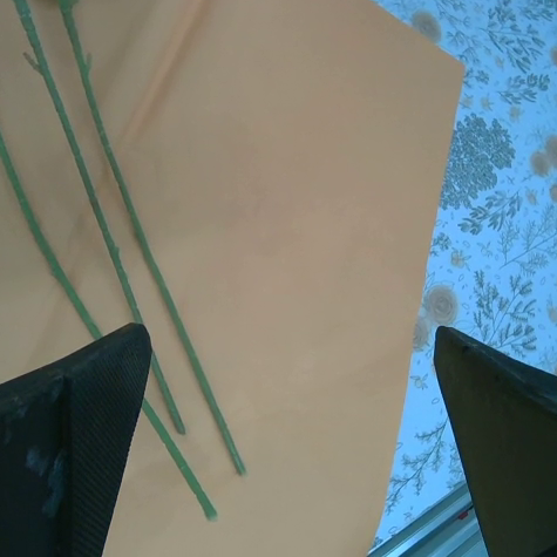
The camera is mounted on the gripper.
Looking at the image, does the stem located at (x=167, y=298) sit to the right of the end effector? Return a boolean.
False
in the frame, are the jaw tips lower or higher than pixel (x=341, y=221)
Lower
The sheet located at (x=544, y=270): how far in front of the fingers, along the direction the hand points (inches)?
9.8
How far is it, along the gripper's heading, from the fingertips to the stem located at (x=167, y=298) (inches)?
4.4
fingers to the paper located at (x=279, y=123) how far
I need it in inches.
11.1
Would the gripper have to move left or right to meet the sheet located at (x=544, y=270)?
right
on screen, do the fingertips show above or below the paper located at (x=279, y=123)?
Below
